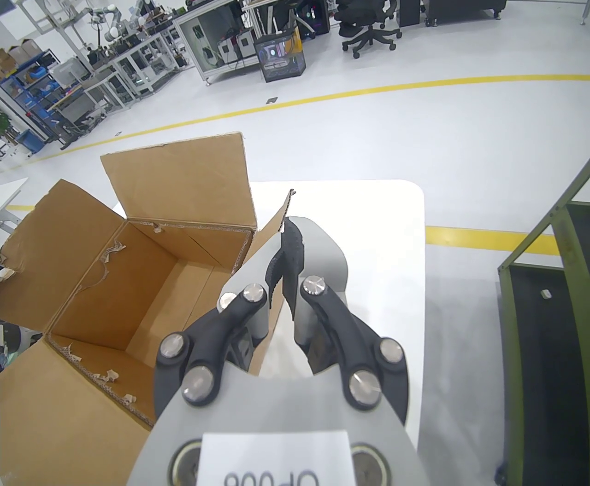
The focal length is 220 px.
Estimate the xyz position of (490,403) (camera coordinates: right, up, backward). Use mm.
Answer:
(651, -545, -632)

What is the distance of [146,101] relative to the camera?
3760 mm

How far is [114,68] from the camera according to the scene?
3.718 m

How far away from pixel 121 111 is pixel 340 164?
4.692 m

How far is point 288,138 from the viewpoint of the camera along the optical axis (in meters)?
1.822

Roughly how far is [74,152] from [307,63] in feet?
12.998

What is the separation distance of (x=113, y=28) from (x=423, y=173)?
17.444ft

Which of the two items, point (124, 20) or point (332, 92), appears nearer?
point (332, 92)

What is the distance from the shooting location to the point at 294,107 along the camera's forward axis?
2.094 m

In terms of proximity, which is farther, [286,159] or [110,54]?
[110,54]

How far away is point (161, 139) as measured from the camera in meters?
2.597

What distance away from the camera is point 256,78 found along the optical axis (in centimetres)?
281.9

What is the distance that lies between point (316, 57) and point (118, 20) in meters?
3.610

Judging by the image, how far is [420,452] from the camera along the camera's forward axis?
623mm

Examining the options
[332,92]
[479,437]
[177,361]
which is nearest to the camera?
[177,361]

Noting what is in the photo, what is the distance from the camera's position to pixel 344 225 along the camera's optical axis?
17.51 inches

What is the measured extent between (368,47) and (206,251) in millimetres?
3139

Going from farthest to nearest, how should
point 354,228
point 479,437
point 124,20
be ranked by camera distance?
point 124,20, point 479,437, point 354,228

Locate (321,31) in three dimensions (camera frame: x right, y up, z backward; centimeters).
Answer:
(47.7, 295.2, -304.0)

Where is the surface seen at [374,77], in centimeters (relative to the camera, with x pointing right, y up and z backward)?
(80.4, 146.5, -198.5)

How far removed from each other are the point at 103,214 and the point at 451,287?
3.714 ft

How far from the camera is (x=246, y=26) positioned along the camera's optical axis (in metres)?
2.902

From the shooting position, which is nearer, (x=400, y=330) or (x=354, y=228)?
(x=400, y=330)
